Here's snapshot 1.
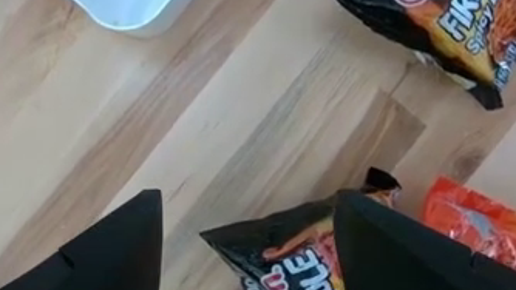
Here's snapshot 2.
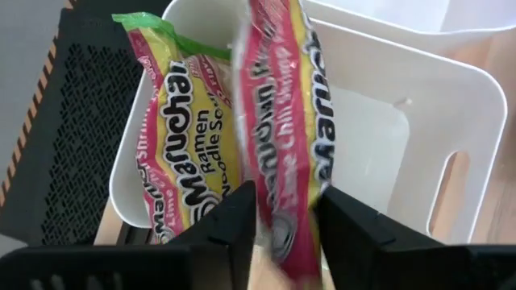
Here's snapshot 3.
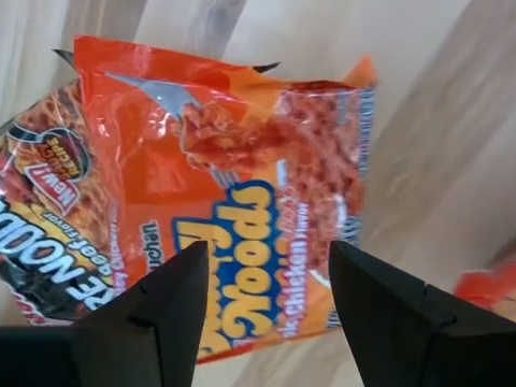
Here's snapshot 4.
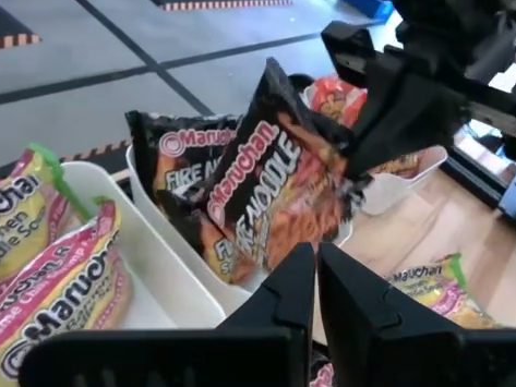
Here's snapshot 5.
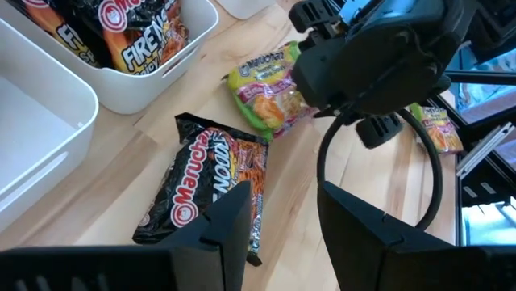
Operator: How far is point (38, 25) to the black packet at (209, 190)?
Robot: 184 millimeters
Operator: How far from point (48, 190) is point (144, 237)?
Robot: 89 millimeters
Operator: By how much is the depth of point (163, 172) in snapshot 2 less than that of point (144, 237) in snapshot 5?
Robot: 84 millimeters
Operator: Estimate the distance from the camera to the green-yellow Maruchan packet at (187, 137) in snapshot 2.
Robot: 133 millimeters
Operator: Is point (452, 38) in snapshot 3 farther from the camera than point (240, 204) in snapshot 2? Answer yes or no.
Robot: yes
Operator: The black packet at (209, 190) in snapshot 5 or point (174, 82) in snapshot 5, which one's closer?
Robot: the black packet at (209, 190) in snapshot 5
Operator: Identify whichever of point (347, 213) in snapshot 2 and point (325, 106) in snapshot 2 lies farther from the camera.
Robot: point (325, 106) in snapshot 2
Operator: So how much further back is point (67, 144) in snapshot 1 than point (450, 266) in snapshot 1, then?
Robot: 251 millimeters
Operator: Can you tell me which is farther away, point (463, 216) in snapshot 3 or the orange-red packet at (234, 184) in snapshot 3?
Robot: point (463, 216) in snapshot 3
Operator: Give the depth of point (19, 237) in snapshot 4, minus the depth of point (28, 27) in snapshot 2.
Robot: -876 millimeters
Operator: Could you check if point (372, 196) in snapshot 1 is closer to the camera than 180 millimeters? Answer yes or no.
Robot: no
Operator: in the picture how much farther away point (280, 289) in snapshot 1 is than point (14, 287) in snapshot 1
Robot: 218 millimeters
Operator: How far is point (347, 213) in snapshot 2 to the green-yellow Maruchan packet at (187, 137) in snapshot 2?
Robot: 89 millimeters
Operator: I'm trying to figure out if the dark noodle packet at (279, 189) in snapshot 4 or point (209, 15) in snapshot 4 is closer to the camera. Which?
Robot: the dark noodle packet at (279, 189) in snapshot 4
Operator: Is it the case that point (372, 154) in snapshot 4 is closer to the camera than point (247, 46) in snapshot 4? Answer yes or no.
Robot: yes
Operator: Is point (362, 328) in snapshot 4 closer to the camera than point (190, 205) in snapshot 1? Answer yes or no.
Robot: yes
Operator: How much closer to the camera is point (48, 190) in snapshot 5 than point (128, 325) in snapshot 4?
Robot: 94 millimeters
